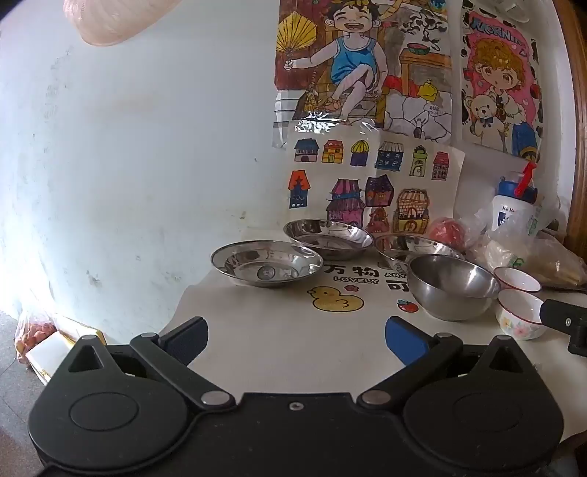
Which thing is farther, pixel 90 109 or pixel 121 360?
pixel 90 109

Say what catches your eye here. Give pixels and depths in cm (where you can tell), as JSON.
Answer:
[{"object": "back plate", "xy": [332, 237], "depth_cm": 52.7}, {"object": "deep steel bowl", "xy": [453, 286]}, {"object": "floor", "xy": [13, 388]}]

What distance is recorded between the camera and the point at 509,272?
0.345 meters

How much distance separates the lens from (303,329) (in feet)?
0.905

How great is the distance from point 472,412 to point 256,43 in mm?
639

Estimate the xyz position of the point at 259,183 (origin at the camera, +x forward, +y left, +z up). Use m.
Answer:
(0.560, 0.079, 0.144)

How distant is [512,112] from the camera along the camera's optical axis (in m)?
0.428

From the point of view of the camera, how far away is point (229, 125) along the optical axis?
0.522 m

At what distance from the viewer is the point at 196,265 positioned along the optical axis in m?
0.646

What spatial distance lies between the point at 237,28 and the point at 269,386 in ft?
2.135

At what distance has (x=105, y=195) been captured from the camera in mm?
612

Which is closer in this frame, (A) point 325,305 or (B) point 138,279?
(A) point 325,305

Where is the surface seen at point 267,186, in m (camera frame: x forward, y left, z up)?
(0.560, 0.061, 0.138)

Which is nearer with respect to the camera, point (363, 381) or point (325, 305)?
point (363, 381)

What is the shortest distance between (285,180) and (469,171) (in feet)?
1.336

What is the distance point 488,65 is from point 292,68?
45.6 centimetres

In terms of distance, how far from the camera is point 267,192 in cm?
56.5

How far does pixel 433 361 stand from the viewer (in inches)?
2.88
